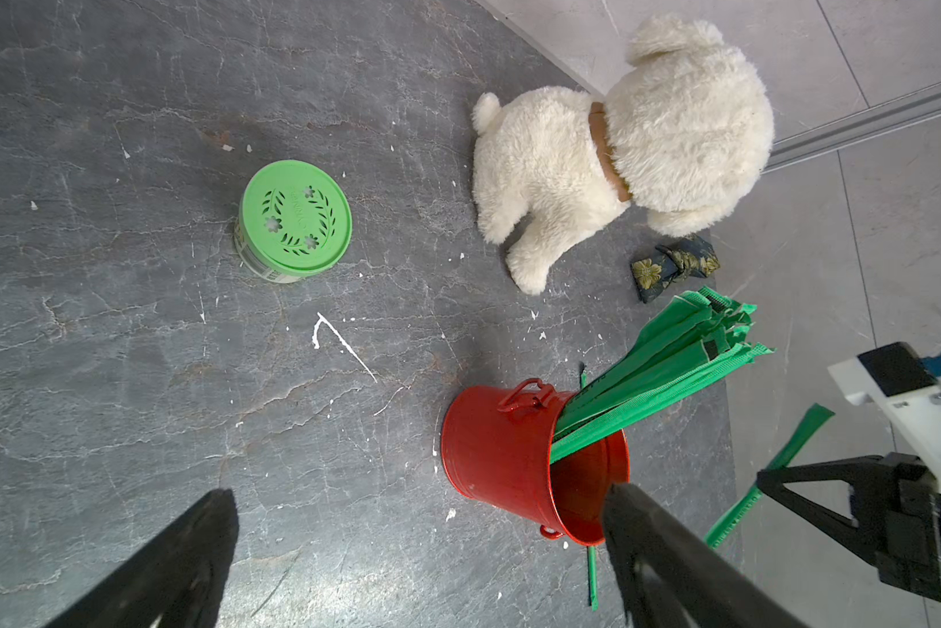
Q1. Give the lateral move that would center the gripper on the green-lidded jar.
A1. Left by 7.7 cm

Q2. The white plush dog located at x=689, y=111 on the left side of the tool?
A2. Nope

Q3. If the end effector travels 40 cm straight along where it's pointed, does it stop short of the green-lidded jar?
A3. Nope

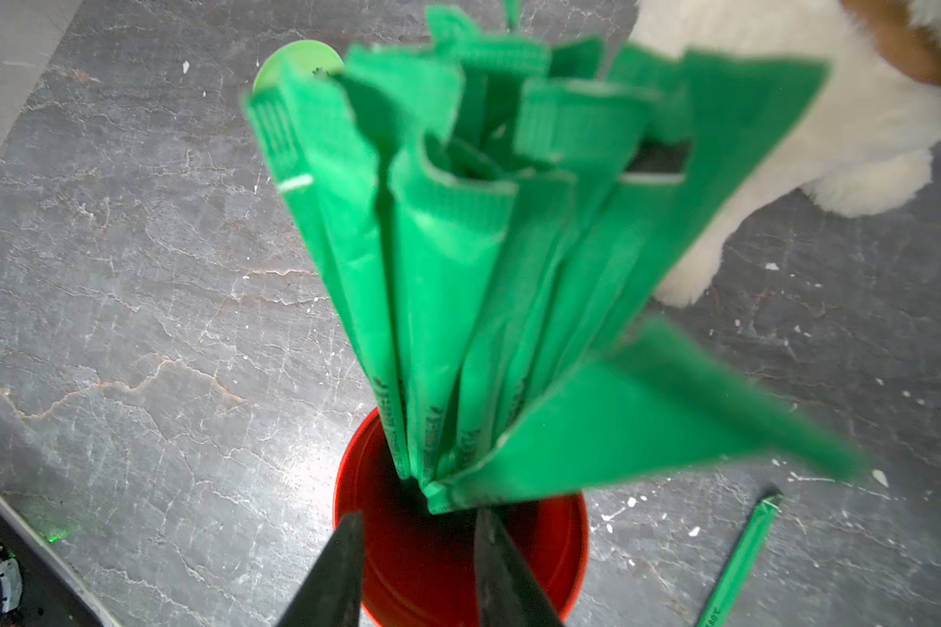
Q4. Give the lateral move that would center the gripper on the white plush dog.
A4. Right by 16.6 cm

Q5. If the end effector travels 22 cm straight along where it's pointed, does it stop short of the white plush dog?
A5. Nope

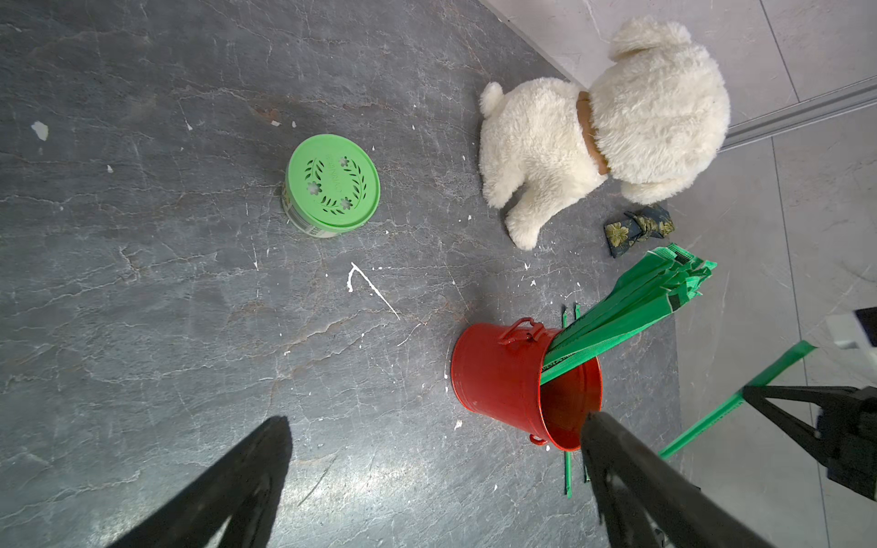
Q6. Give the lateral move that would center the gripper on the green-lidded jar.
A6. Left by 7.6 cm

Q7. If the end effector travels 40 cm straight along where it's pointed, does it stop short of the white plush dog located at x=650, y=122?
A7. Nope

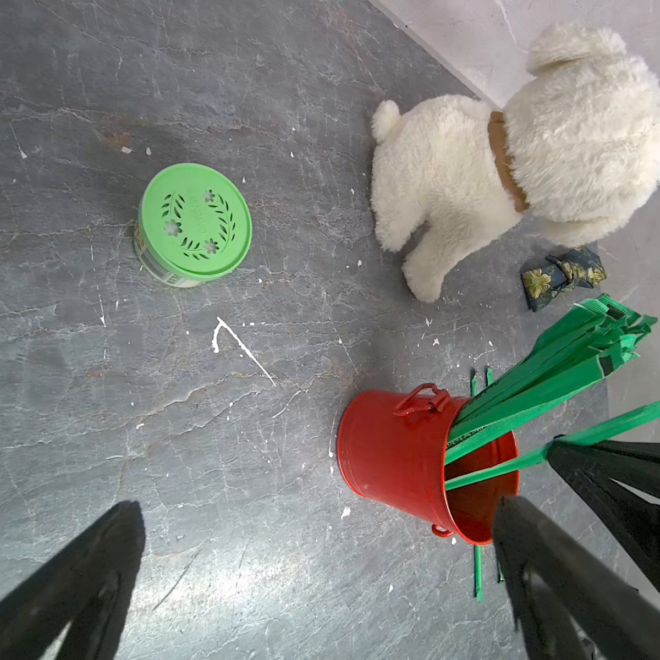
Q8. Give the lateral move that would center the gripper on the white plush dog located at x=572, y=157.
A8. Right by 18.6 cm

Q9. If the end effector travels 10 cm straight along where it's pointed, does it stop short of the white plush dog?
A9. Yep

